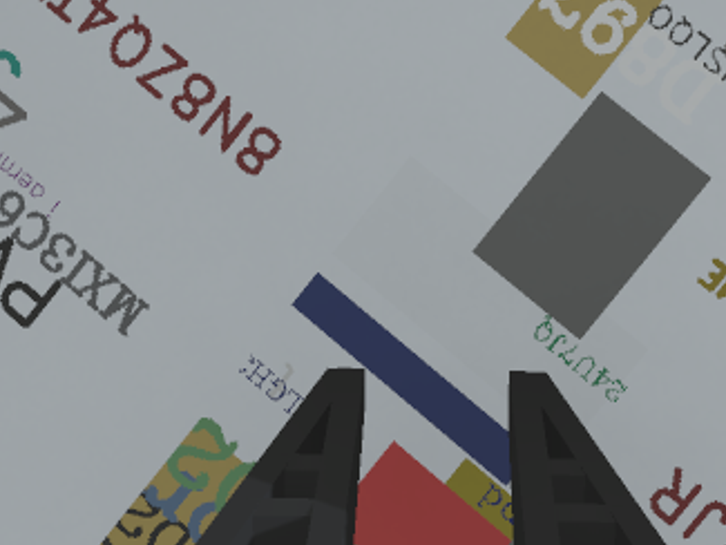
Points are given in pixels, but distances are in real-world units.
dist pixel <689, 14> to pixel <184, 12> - 48 millimetres.
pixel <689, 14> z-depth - 155 millimetres.
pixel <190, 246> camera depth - 165 millimetres.
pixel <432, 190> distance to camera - 160 millimetres.
